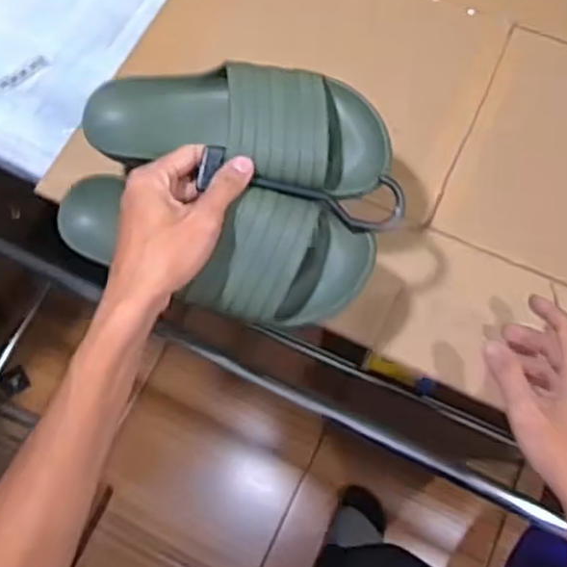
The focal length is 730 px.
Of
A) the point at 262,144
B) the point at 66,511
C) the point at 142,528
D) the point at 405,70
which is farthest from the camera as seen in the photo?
the point at 142,528

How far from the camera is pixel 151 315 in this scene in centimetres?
50.4

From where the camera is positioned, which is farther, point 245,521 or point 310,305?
point 245,521

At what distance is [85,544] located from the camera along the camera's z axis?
1.579m

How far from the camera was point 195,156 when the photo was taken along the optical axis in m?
0.550

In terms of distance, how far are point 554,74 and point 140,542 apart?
1.265 metres

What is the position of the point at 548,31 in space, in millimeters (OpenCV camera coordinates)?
(280, -266, 740)

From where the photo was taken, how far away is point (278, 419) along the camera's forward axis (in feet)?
5.431

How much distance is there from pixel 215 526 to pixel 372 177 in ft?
4.046

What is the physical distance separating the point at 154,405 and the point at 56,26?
1.007m

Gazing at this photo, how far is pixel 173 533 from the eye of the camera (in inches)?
63.96

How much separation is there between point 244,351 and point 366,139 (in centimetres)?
92.5

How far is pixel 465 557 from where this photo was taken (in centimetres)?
153.4

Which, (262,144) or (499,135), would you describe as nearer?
(262,144)

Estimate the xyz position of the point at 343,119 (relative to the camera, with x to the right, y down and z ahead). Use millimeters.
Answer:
(49, -134, 590)

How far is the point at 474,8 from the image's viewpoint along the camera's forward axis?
2.493 ft

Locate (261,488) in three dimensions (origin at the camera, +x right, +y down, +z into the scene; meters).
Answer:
(-0.046, 0.433, 1.641)

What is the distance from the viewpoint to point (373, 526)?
147.5 cm

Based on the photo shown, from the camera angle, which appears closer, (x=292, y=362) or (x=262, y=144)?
(x=262, y=144)

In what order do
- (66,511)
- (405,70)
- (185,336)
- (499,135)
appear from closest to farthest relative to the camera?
1. (66,511)
2. (405,70)
3. (499,135)
4. (185,336)

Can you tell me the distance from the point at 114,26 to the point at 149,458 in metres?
1.069

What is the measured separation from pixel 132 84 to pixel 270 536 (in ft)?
3.985

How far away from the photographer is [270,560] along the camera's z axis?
1543mm
